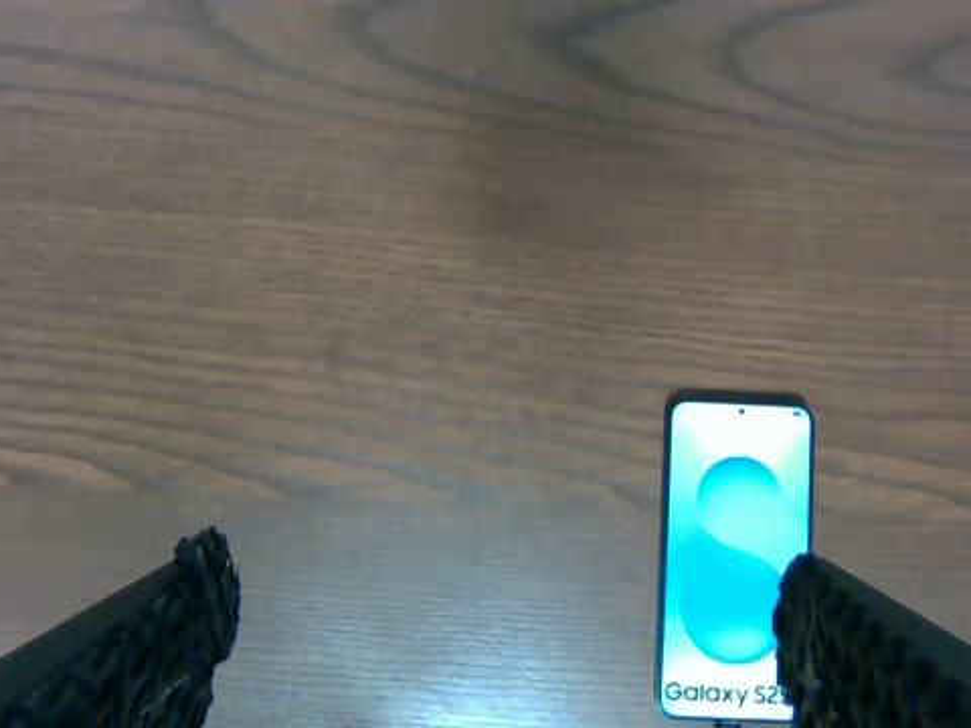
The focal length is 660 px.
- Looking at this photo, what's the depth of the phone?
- 0.331m
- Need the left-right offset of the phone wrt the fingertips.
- right: 0.116m
